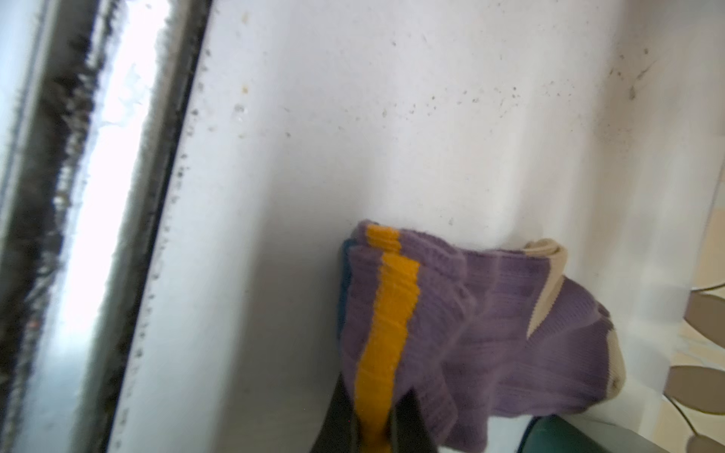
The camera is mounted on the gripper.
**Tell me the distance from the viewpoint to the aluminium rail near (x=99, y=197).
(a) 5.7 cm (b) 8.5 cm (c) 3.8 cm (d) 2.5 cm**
a

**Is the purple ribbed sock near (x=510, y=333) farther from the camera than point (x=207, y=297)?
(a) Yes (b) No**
a

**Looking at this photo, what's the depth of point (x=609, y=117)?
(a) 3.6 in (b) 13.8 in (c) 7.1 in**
c

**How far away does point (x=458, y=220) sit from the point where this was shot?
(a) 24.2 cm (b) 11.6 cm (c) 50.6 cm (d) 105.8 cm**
b

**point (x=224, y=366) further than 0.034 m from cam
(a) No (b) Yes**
b

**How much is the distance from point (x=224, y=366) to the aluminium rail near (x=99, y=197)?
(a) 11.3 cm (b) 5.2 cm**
b

